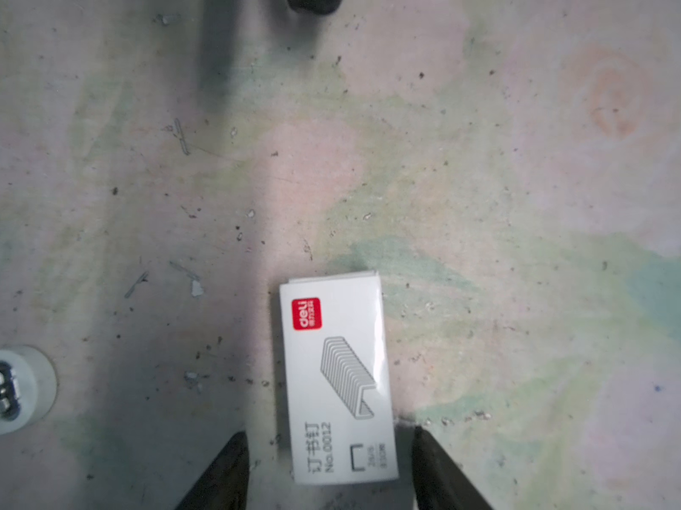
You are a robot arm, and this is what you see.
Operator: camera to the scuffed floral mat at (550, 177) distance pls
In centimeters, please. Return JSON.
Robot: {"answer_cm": 9.9}
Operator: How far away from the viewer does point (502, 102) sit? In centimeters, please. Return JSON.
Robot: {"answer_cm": 10.1}
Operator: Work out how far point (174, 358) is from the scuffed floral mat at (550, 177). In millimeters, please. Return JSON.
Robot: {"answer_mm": 140}
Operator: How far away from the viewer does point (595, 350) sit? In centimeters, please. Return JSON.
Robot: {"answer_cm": 9.5}
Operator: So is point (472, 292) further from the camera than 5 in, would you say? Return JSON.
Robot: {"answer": false}
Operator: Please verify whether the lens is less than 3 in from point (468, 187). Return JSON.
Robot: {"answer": false}
